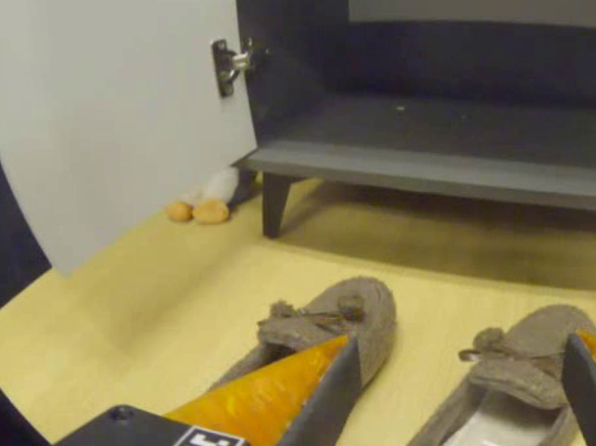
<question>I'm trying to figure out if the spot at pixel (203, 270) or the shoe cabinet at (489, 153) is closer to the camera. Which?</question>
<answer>the shoe cabinet at (489, 153)</answer>
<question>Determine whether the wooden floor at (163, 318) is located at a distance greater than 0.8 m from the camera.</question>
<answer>no</answer>
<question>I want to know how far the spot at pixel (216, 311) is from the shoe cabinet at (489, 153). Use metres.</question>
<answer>0.316 m</answer>
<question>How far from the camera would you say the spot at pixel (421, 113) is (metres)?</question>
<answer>0.475 m</answer>
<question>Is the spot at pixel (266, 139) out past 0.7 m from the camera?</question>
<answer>no</answer>
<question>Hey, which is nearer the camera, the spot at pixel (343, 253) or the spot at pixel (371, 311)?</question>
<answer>the spot at pixel (371, 311)</answer>
